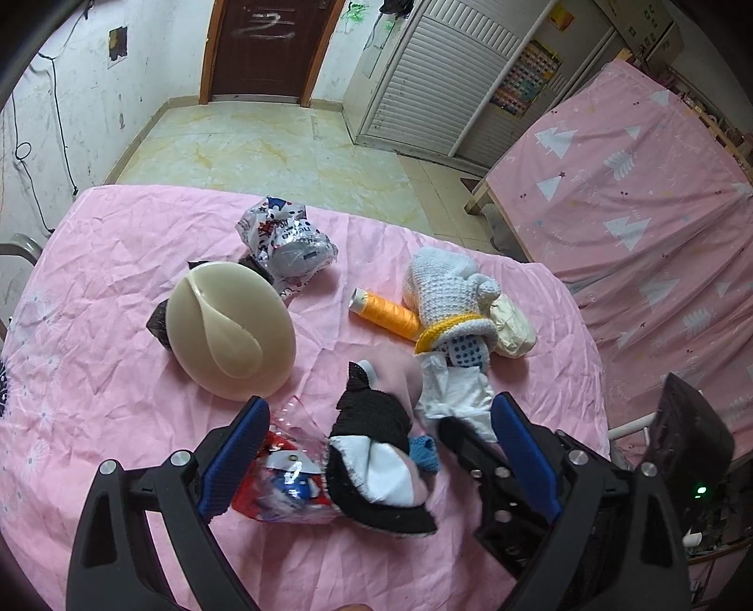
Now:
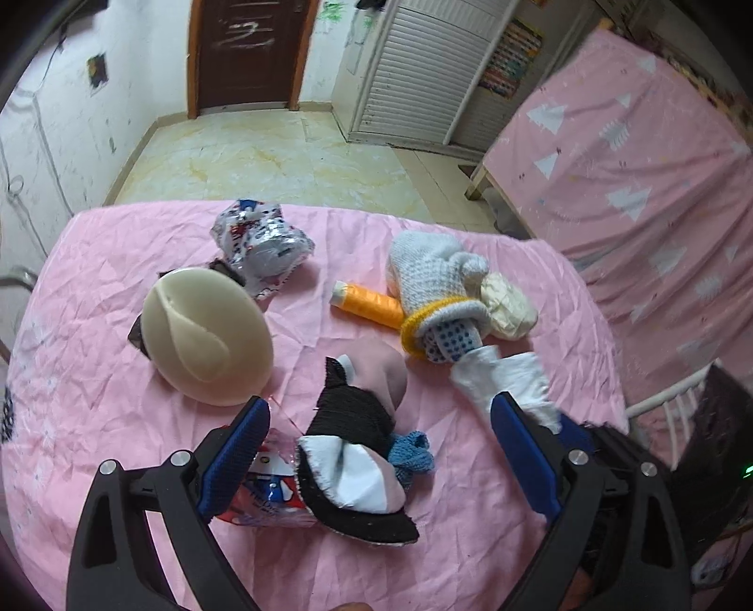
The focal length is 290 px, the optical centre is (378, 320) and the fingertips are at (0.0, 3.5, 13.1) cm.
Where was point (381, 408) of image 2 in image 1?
[403, 411]
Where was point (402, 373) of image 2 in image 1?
[419, 381]
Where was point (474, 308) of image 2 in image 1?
[487, 326]
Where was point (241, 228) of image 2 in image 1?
[268, 225]
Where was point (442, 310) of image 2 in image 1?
[461, 325]
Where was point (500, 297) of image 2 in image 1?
[505, 317]
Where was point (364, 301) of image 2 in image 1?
[382, 310]
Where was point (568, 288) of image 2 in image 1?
[564, 312]
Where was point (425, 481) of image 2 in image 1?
[431, 482]
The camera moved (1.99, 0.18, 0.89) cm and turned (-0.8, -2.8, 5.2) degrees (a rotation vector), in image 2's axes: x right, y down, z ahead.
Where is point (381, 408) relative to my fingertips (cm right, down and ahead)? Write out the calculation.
Match in image 1: (403, 411)
Lens distortion: small
With the camera's turn undone = (403, 411) rotated by (0.8, 2.8, -5.2) degrees = (425, 404)
Parallax in x = 425 − 381 = 44 px
Pixels from centre = 425 − 378 = 47 px
Depth = (focal length × move right − pixels from centre × move ahead) / parallax = (290 × 1.99 − 47 × 0.89) / 44 = (577.1 − 41.83) / 44 = 535.27 / 44 = 12.2 cm
Right of the camera = (x − centre x) × depth / focal length = (381 − 378) × 12.2 / 290 = 0.1 cm
Down from the camera = (y − centre y) × depth / focal length = (408 − 320) × 12.2 / 290 = 3.7 cm
From the fingertips = (right, down, depth) − fingertips = (0.1, 3.7, 12.2) − (0.0, 3.5, 13.1) = (0.1, 0.2, -0.9) cm
Would the fingertips close on that exact spot? yes
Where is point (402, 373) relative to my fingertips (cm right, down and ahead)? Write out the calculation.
Match in image 1: (419, 381)
Lens distortion: small
With the camera's turn undone = (419, 381) rotated by (0.8, 2.8, -5.2) degrees = (439, 373)
Parallax in x = 439 − 402 = 37 px
Pixels from centre = 439 − 378 = 61 px
Depth = (focal length × move right − pixels from centre × move ahead) / parallax = (290 × 1.99 − 61 × 0.89) / 37 = (577.1 − 54.29) / 37 = 522.81 / 37 = 14.1 cm
Right of the camera = (x − centre x) × depth / focal length = (402 − 378) × 14.1 / 290 = 1.2 cm
Down from the camera = (y − centre y) × depth / focal length = (373 − 320) × 14.1 / 290 = 2.6 cm
From the fingertips = (right, down, depth) − fingertips = (1.2, 2.6, 14.1) − (0.0, 3.5, 13.1) = (1.2, -0.9, 1.0) cm
Would the fingertips close on that exact spot? maybe
